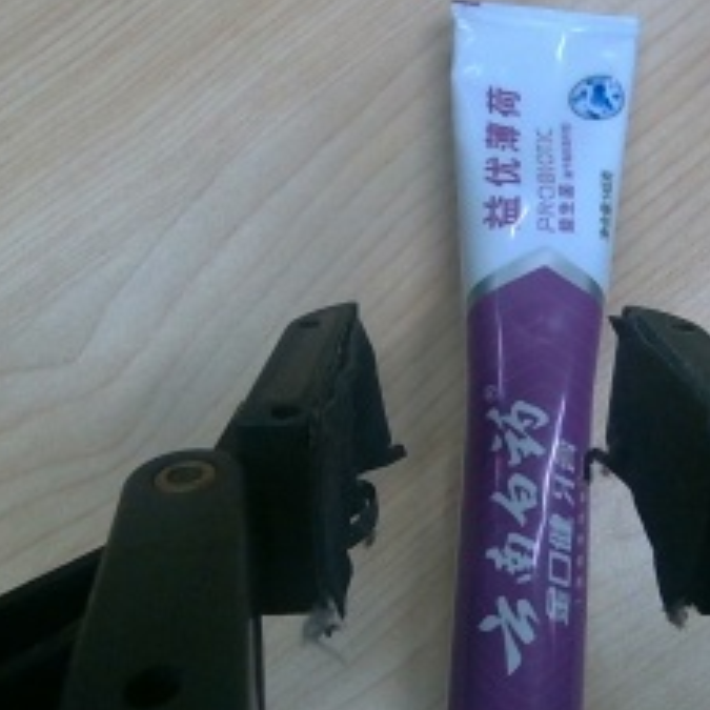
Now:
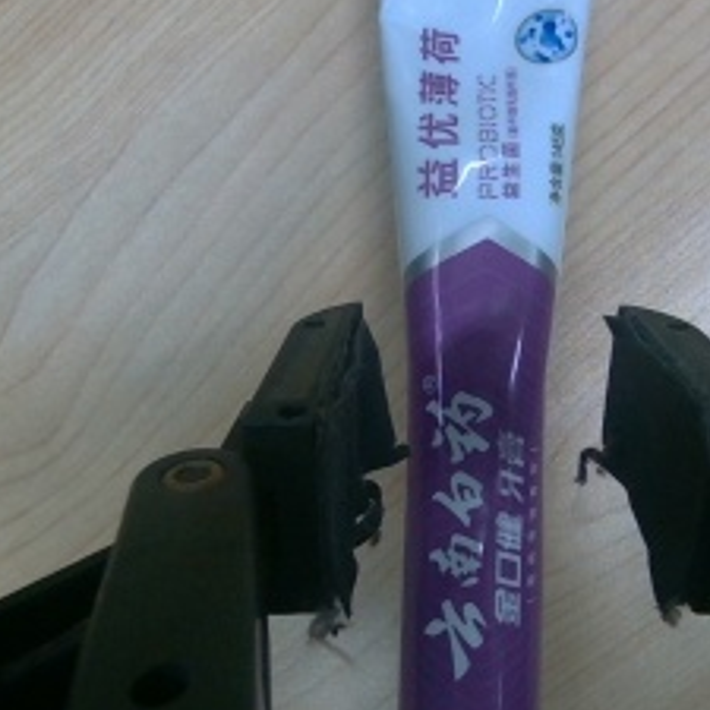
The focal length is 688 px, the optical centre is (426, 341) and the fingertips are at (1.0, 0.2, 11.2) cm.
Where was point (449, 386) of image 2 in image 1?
[509, 395]
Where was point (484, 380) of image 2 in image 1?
[541, 390]
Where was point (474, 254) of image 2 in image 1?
[533, 279]
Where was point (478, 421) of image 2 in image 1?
[534, 427]
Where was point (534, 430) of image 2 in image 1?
[584, 439]
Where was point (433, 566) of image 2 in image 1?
[489, 563]
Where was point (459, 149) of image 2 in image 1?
[520, 188]
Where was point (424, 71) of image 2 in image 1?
[490, 122]
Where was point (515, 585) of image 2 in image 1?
[565, 584]
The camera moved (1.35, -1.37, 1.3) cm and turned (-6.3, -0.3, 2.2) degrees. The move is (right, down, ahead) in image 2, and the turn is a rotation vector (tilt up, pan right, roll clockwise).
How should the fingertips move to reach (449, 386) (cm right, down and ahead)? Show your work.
Match in image 1: (509, 395)
Lens distortion: small
Without the rotation = (509, 395) rotated by (6.3, 0.3, -2.2) degrees = (513, 316)
Parallax in y = 316 - 386 = -70 px
Pixels from centre = 316 - 341 = -25 px
Depth = (focal length * move down - pixels from centre * move ahead) / parallax = (688 * (-1.37) - (-25) * 1.3) / (-70) = (-942.56 - (-32.5)) / (-70) = -910.06 / (-70) = 13.0 cm
Right of the camera = (x - centre x) * depth / focal length = (449 - 426) * 13.0 / 688 = 0.4 cm
Down from the camera = (y - centre y) * depth / focal length = (386 - 341) * 13.0 / 688 = 0.9 cm
Offset = (right, down, depth) - fingertips = (0.4, 0.9, 13.0) - (1.0, 0.2, 11.2) = (-0.6, 0.7, 1.8) cm
Between the fingers? no
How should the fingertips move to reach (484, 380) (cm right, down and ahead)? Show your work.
Match in image 1: (541, 390)
Lens distortion: small
Without the rotation = (541, 390) rotated by (6.3, 0.3, -2.2) degrees = (545, 310)
Parallax in y = 310 - 380 = -70 px
Pixels from centre = 310 - 341 = -31 px
Depth = (focal length * move down - pixels from centre * move ahead) / parallax = (688 * (-1.37) - (-31) * 1.3) / (-70) = (-942.56 - (-40.3)) / (-70) = -902.26 / (-70) = 12.9 cm
Right of the camera = (x - centre x) * depth / focal length = (484 - 426) * 12.9 / 688 = 1.1 cm
Down from the camera = (y - centre y) * depth / focal length = (380 - 341) * 12.9 / 688 = 0.7 cm
Offset = (right, down, depth) - fingertips = (1.1, 0.7, 12.9) - (1.0, 0.2, 11.2) = (0.1, 0.5, 1.7) cm
Between the fingers? no
